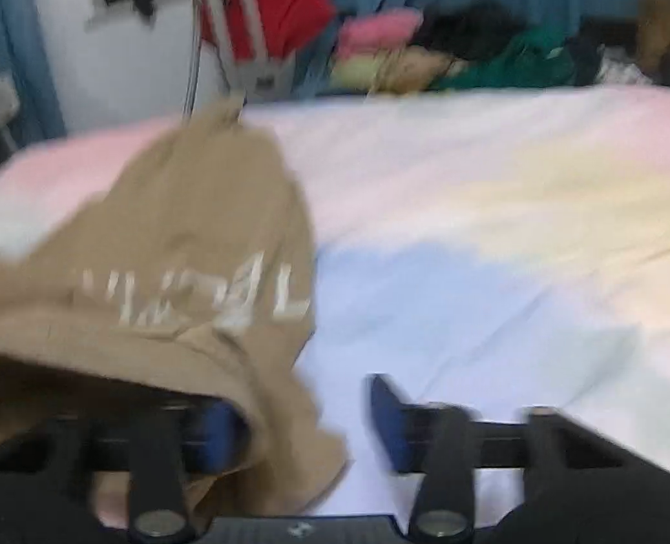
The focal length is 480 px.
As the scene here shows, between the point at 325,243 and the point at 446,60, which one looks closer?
the point at 325,243

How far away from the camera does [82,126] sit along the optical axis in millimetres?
1685

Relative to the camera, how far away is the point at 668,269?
0.291 metres

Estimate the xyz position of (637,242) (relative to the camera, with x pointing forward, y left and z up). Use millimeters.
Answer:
(320, -236, 23)

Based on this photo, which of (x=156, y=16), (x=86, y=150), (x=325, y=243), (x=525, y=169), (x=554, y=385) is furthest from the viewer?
(x=156, y=16)

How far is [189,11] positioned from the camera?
1475 millimetres

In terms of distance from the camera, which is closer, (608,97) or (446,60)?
(608,97)

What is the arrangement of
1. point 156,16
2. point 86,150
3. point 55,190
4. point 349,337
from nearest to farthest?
point 349,337 < point 55,190 < point 86,150 < point 156,16

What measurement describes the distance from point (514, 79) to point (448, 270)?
978mm

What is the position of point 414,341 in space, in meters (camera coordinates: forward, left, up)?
(0.273, -0.046, -0.040)

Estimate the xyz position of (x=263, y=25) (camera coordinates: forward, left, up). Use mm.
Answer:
(1167, 185, 668)

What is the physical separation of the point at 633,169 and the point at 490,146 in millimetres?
155

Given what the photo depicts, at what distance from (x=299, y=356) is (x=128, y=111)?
5.684 ft

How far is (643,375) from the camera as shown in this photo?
22.5 centimetres

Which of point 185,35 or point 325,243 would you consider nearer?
point 325,243

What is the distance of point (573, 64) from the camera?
3.291ft

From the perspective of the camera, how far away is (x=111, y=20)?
1.469m

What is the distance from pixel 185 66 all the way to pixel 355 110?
1.263 metres

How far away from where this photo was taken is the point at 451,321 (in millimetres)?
281

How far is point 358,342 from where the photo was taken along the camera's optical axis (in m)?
0.275

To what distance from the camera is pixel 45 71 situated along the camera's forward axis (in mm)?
1523

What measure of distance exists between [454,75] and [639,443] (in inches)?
44.51

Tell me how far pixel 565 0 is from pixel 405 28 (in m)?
0.659
